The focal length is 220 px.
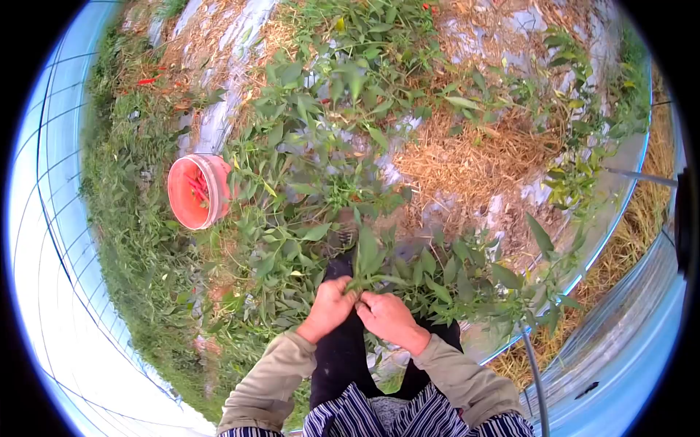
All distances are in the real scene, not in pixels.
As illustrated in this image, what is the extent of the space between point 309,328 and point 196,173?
0.870m

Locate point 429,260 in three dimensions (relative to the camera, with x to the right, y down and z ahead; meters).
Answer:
(0.211, 0.098, 0.569)

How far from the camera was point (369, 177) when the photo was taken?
0.766 metres

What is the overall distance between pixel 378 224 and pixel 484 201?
0.444 meters

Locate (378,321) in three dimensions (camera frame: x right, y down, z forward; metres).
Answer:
(0.042, 0.149, 0.317)

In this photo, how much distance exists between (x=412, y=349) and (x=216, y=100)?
1.135 m

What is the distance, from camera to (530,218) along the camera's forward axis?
216 mm

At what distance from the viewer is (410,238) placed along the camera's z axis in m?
0.880

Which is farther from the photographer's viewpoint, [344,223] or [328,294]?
[344,223]

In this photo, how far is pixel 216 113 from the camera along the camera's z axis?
32.85 inches

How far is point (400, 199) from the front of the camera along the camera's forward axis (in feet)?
2.707

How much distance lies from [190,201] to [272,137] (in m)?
0.568

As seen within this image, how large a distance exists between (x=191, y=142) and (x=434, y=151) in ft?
4.101

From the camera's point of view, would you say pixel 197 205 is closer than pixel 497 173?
No

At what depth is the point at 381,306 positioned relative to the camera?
0.327 meters

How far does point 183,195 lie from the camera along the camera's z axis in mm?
778

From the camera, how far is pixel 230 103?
0.827 m

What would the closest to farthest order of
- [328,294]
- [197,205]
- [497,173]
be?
[328,294]
[497,173]
[197,205]

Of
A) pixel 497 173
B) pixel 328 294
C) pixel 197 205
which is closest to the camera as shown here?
pixel 328 294

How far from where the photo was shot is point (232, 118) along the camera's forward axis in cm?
87.2

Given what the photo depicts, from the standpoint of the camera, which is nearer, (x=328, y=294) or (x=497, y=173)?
(x=328, y=294)

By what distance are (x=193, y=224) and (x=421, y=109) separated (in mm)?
964

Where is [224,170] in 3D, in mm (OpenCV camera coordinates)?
(-486, -207, 749)
